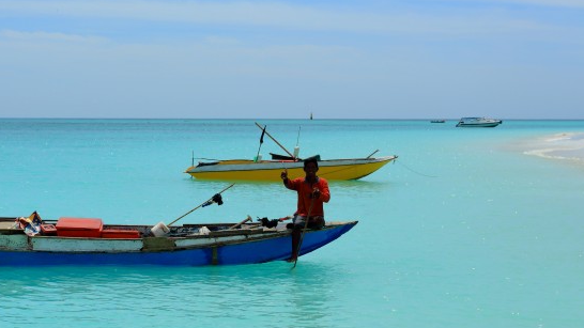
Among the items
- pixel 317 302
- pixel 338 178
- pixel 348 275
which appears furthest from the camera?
pixel 338 178

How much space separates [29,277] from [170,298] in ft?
10.7

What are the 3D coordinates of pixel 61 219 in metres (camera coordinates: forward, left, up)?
(16.06, 4.59, -1.11)

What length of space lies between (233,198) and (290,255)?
51.8 feet

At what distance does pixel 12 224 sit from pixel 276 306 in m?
6.21

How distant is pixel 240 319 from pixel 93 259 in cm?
409

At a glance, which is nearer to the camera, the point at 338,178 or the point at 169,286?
the point at 169,286

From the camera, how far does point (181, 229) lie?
16.7 metres

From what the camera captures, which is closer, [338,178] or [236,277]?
[236,277]

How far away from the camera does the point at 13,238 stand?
50.0ft

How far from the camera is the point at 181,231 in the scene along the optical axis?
1659cm

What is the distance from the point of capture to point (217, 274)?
51.4 ft

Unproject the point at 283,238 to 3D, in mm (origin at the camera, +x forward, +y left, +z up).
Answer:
(15768, 155, -1444)

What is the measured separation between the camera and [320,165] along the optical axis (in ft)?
115

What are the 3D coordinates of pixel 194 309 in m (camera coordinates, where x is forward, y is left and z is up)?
(13.25, 1.59, -2.37)

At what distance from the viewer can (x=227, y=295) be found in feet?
46.5

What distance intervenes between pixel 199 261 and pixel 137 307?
2.62 metres

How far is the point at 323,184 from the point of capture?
15.6 metres

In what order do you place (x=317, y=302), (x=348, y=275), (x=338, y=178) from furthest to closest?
1. (x=338, y=178)
2. (x=348, y=275)
3. (x=317, y=302)

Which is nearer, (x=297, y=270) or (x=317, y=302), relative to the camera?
(x=317, y=302)

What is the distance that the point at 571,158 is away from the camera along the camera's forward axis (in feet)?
182

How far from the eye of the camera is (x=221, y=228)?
673 inches

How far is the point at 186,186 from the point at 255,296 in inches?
950
